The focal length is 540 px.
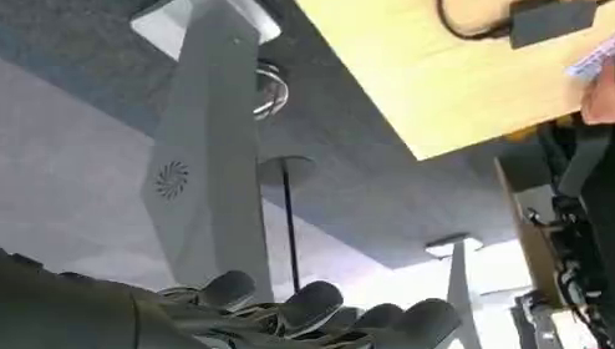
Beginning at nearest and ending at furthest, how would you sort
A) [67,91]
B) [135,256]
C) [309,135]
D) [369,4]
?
[369,4], [67,91], [309,135], [135,256]

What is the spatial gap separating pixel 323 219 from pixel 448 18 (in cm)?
254.1

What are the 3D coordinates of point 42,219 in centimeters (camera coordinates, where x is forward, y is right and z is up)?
(245.5, -122.7, -21.1)

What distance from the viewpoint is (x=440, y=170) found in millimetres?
2579

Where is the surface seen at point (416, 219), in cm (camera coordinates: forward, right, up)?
(318.1, 64.0, -26.9)

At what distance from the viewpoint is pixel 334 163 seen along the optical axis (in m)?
2.355

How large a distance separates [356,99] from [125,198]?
1.161 metres

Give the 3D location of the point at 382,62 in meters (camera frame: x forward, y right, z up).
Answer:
(0.509, 0.070, 0.104)

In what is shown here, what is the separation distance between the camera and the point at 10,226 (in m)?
2.461

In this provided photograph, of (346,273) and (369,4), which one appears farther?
(346,273)

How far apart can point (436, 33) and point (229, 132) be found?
0.843 meters

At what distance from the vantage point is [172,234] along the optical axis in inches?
45.33

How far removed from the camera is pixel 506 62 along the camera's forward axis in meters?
0.537

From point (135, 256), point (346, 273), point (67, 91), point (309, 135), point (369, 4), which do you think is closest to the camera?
point (369, 4)

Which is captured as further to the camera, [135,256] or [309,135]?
[135,256]

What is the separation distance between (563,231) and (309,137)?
0.977 m

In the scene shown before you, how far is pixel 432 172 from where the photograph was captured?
2588 mm

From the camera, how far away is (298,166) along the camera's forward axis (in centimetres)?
234.1

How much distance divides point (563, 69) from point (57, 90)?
1495 millimetres

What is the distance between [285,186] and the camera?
2376mm

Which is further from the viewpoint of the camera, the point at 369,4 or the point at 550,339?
the point at 550,339

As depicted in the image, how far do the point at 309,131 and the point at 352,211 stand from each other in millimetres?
940

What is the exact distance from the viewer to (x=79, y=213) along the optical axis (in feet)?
8.067
